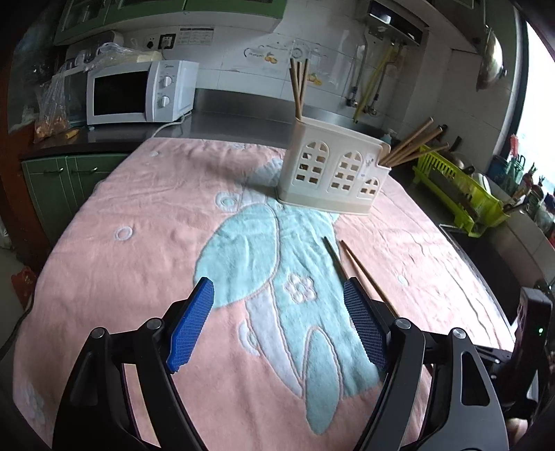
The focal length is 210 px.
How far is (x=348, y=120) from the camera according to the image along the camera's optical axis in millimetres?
1083

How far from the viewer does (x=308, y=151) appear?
0.314 metres

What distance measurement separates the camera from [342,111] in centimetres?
106.4

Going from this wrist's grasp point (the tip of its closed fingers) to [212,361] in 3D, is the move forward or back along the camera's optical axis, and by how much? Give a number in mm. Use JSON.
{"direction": "forward", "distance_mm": 21}

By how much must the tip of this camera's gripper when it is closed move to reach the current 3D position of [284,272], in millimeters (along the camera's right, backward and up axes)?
(6, -123, -23)

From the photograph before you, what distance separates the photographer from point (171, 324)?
0.235ft

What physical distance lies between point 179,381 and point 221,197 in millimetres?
276

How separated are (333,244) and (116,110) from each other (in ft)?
2.908

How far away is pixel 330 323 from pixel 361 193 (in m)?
0.251

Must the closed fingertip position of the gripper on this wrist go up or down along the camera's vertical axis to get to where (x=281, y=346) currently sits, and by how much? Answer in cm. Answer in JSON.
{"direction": "down", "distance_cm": 8.1}

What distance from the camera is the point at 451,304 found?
0.260 metres

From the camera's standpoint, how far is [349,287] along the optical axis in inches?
4.23

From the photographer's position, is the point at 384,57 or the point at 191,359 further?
the point at 384,57

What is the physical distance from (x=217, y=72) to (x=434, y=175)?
1098 mm

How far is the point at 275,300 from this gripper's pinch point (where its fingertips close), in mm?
102

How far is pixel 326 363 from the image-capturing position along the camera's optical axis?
173mm

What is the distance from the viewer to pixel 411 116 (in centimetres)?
94.5

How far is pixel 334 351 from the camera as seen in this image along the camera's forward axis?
0.607 ft

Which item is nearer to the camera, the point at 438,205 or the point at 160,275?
the point at 160,275

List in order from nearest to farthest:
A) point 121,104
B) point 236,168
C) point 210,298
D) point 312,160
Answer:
point 210,298
point 312,160
point 236,168
point 121,104

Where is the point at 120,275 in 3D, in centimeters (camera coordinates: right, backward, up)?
(-17.5, -18.4, -5.6)

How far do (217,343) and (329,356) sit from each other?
0.109 metres

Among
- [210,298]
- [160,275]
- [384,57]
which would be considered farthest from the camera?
[384,57]

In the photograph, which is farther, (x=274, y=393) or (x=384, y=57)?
(x=384, y=57)

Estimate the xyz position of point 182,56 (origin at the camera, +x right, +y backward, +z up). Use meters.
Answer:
(-0.482, -0.731, 0.831)

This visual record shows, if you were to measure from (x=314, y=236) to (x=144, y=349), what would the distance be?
11.25 inches

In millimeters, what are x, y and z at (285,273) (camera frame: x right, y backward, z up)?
(7, -253, -59)
